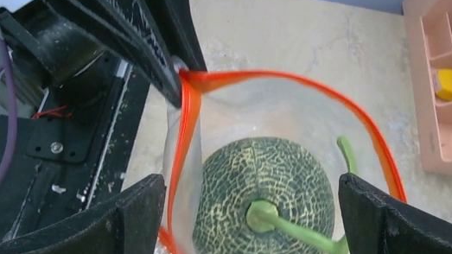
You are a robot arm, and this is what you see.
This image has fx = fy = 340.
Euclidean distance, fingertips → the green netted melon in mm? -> 89
